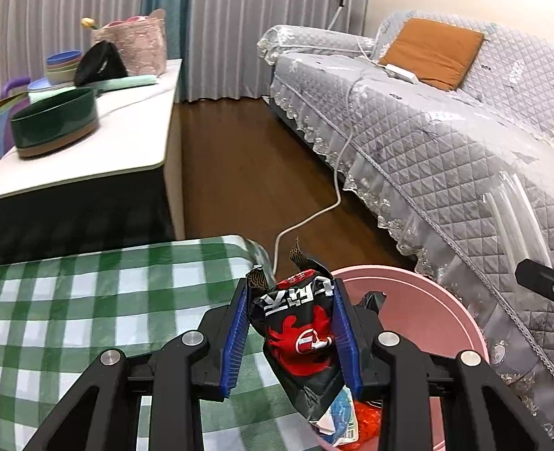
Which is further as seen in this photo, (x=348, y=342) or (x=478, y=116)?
(x=478, y=116)

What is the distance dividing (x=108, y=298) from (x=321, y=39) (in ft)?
5.51

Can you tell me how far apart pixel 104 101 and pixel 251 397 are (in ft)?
1.90

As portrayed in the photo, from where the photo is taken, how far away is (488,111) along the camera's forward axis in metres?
0.73

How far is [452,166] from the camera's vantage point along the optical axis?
1.573ft

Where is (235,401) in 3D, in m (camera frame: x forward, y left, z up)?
(0.177, 0.032, -0.131)

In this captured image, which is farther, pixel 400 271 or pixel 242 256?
pixel 400 271

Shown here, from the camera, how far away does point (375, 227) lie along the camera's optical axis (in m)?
0.87

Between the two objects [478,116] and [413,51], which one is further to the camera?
[413,51]

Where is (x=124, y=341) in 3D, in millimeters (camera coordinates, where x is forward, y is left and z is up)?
(204, 134, -102)

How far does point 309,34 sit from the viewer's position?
1.34 meters

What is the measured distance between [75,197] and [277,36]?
150.4 cm

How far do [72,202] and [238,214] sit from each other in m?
0.66

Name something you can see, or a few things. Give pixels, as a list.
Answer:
- green checked table [42,328]
- white cable [319,214]

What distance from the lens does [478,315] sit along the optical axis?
0.46 metres

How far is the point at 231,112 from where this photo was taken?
1.74m

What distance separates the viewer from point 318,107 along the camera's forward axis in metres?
1.01

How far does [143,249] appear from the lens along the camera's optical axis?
0.938 feet
